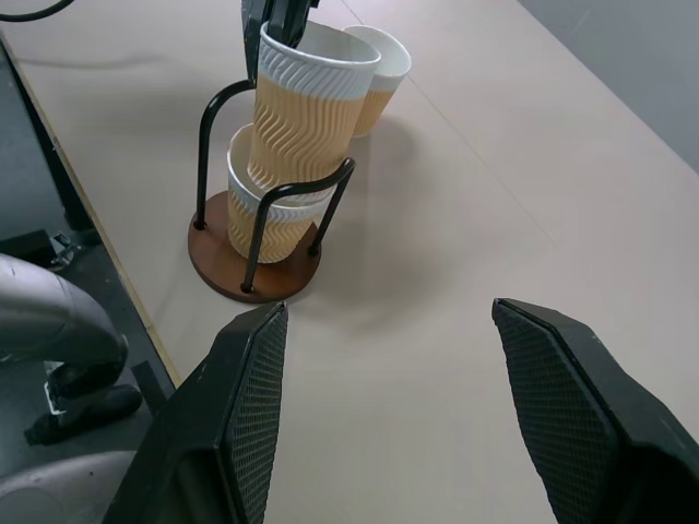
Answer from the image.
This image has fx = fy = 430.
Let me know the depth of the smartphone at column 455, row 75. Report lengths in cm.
no smartphone visible
what depth is the surface at column 618, row 376 at
Report lengths in cm.
~6.7 cm
Find a tan ribbed paper cup and give the pixel.
column 307, row 121
